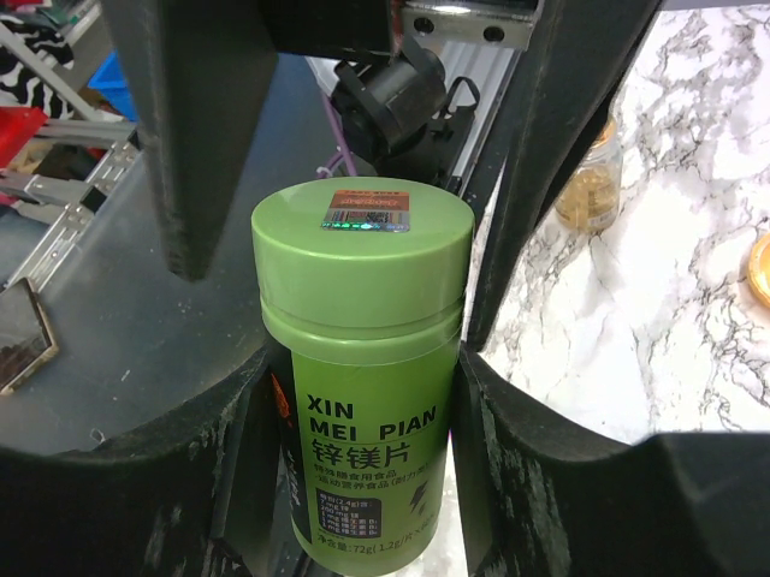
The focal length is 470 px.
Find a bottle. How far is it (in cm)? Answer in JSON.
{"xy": [365, 257], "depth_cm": 8.6}
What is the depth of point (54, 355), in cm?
54.4
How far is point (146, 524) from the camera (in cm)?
6.0
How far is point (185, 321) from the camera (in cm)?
49.8
